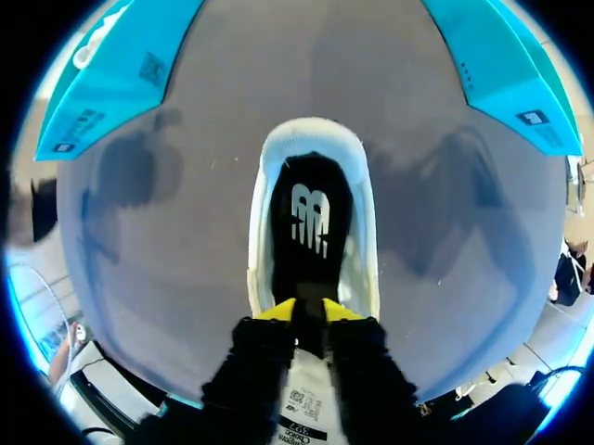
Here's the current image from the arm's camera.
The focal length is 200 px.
What distance is the spot at (474, 278) from the camera at?
a: 116.3 cm
b: 65.8 cm
c: 21.0 cm
d: 37.2 cm

c

Need depth of the spot at (316, 187) from the camera.
a: 9.8 cm
b: 29.4 cm
c: 14.1 cm
d: 20.3 cm

c

Depth reading at the spot at (357, 98)?
a: 16.7 cm
b: 32.6 cm

a

Identify whichever of the spot at (329, 285) and the spot at (388, 245) lies farther from the camera.
a: the spot at (388, 245)
b: the spot at (329, 285)

a

